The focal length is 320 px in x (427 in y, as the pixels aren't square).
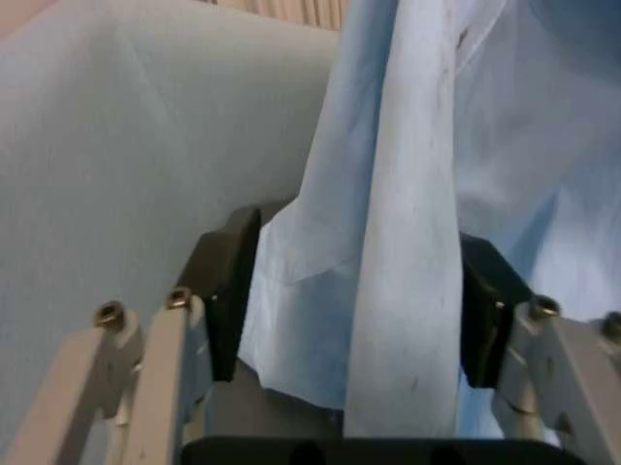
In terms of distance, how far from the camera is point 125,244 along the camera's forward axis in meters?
0.452

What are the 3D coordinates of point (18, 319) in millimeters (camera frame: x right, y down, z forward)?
(-298, 65, 325)

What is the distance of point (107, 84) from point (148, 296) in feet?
0.782

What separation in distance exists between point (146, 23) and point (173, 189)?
0.646ft

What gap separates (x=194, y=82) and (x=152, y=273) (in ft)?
0.789

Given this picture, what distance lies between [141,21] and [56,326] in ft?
1.137

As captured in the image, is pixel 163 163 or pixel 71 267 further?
pixel 163 163

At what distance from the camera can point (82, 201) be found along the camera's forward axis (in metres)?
0.400

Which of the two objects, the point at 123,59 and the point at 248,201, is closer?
the point at 123,59

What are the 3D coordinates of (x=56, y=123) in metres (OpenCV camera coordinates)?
(-0.306, -0.103, 0.383)

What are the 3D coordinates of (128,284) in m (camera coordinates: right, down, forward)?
(-0.256, 0.053, 0.451)

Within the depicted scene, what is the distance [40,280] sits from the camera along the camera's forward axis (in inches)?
13.66

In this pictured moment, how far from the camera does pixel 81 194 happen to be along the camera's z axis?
399 millimetres

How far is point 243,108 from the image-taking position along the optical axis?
540 mm

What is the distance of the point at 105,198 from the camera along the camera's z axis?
42.9cm

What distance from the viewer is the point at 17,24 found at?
419 millimetres

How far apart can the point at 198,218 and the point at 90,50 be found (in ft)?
0.842

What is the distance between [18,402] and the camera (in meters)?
0.318

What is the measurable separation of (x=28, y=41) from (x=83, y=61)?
60 mm

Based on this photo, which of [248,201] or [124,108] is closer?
[124,108]

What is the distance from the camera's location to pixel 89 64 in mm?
429
